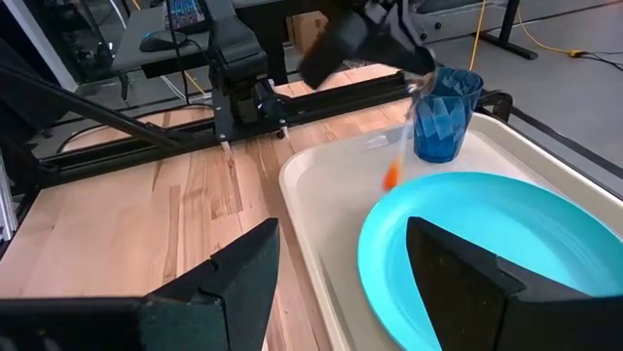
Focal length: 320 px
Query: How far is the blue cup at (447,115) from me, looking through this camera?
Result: ~38.6 centimetres
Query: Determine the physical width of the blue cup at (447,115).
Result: ~7.8 centimetres
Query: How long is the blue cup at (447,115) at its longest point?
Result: ~12.8 centimetres
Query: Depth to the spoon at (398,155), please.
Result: ~48.2 centimetres
